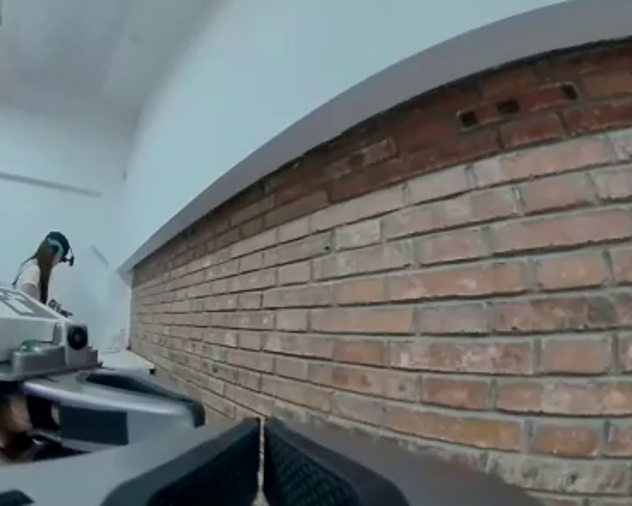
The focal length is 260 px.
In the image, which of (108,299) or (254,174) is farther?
(108,299)

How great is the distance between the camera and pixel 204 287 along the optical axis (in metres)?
0.959

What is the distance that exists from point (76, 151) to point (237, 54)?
6.813 ft

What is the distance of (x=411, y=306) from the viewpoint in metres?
0.464

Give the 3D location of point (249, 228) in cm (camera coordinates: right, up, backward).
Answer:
(-21.5, 8.2, -83.2)

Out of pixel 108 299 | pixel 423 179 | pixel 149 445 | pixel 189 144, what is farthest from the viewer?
pixel 108 299

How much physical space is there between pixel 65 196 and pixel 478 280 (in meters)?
2.732

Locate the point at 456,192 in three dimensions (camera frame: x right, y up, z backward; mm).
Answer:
(252, 111, -458)

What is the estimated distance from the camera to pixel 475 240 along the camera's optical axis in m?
0.422

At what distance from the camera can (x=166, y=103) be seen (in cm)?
146.0

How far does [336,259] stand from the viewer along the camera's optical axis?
59.1 cm

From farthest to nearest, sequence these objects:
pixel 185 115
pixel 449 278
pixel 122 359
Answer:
pixel 122 359 > pixel 185 115 > pixel 449 278

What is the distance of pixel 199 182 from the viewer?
82.0cm

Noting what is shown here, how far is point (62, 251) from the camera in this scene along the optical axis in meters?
1.269

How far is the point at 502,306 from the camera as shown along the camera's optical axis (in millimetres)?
372

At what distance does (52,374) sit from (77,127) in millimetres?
2947

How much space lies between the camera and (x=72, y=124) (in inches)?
68.06

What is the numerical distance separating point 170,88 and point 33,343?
2000 mm

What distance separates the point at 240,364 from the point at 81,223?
6.932 ft

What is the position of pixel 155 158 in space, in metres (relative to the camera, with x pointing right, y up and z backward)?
(-0.930, 0.601, -1.347)

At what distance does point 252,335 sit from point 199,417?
2.096 ft

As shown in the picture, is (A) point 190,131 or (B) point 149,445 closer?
(B) point 149,445
